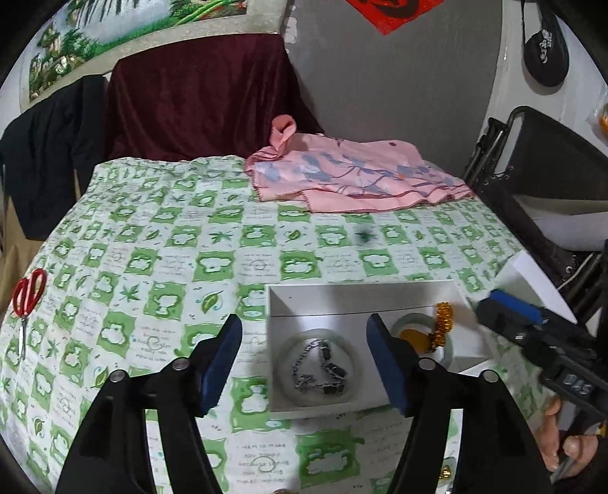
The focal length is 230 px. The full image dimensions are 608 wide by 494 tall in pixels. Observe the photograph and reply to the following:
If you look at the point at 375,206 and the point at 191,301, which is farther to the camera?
the point at 375,206

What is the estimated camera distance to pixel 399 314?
0.22m

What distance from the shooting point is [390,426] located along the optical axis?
0.14m

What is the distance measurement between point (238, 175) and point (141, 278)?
0.26 metres

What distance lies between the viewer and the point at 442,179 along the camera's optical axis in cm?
50.7

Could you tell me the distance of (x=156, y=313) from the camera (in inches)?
7.25

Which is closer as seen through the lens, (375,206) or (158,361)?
(158,361)

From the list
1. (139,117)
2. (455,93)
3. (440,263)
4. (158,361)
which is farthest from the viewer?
(455,93)

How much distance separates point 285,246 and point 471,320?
217 millimetres

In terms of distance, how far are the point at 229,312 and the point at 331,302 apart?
0.09 meters

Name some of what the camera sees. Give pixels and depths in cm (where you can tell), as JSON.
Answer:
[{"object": "pale bangle", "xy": [285, 355]}, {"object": "black chair", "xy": [551, 182]}, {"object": "pink garment", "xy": [350, 179], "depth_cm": 40.7}, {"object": "white two-compartment box", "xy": [334, 300], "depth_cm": 19.7}, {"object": "amber bead pendant", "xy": [441, 329], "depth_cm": 18.5}]

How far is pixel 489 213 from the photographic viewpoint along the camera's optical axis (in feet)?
1.48

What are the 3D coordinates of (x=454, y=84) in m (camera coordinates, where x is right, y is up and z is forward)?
(0.516, 0.603, 0.512)

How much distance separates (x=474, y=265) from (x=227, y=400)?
1.207 ft

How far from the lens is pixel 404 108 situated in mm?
596

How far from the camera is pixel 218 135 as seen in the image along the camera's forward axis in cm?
42.4

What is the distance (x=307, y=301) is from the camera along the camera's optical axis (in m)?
0.19

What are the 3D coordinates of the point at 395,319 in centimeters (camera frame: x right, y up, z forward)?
(8.9, -6.0, 21.4)
